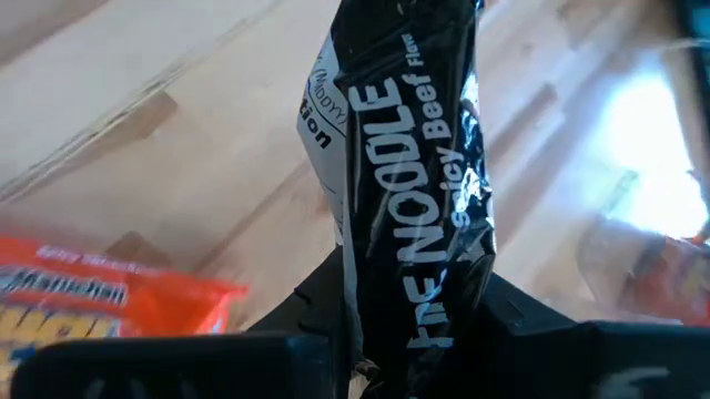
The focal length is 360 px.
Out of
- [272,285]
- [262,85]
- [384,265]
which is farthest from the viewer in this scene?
[272,285]

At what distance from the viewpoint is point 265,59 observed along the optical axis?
8.37 inches

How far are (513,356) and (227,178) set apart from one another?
0.192 metres

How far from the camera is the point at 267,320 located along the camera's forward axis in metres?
0.064

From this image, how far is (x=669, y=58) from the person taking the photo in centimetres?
42.0

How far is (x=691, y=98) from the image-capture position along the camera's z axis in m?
0.459

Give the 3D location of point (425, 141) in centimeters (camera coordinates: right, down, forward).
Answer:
(1.1, -1.0, 6.2)

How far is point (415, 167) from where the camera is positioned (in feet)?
0.202

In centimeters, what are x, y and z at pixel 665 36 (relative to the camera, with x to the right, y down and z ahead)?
(34.9, -18.9, 41.0)

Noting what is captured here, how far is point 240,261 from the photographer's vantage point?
0.732 feet

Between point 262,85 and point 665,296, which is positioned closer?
point 262,85

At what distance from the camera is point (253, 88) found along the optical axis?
21.2cm

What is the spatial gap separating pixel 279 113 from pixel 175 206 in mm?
81

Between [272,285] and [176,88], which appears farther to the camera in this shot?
[272,285]

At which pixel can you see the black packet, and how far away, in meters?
(413, 316), 0.064 meters

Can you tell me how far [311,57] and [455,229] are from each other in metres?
0.195

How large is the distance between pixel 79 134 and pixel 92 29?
5.2 centimetres

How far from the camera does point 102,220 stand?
0.611ft
